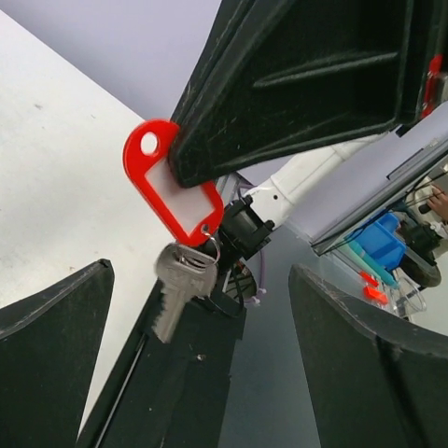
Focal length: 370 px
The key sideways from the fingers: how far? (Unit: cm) 0.4 centimeters left
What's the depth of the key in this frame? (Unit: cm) 13.4 centimeters
